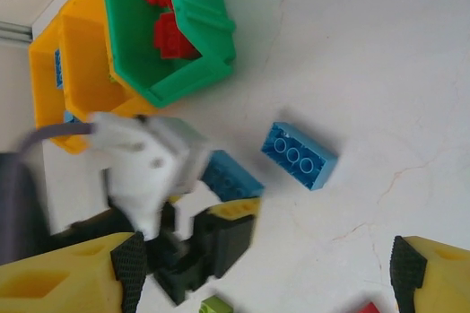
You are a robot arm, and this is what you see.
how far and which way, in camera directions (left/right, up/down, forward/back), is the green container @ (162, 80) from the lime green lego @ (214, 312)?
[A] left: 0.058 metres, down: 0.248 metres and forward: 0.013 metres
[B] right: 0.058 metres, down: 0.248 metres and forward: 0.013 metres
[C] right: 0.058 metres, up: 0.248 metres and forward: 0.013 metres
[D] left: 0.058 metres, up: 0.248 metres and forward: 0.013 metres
D
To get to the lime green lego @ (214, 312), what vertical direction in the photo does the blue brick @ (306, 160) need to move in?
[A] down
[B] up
A
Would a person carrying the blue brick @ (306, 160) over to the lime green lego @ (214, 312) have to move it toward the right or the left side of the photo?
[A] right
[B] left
B
